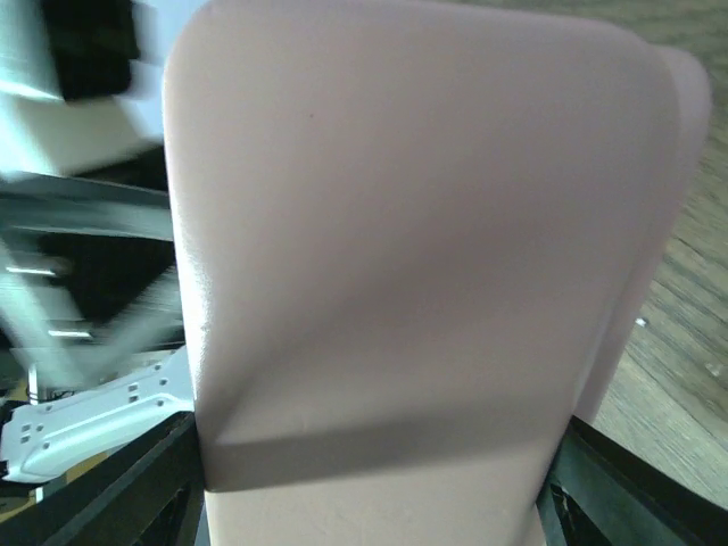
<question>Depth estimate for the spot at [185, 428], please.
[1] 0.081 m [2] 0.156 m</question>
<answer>[1]</answer>
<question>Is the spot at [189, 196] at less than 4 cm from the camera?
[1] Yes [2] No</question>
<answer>[2]</answer>
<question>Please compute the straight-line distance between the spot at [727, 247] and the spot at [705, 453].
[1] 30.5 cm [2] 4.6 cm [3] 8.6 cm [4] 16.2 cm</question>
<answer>[3]</answer>
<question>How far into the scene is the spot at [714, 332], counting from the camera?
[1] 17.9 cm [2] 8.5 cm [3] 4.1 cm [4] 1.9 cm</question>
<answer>[1]</answer>
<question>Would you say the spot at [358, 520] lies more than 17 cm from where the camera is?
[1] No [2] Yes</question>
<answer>[1]</answer>
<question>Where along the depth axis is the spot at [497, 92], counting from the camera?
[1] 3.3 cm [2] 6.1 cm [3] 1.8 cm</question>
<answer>[2]</answer>
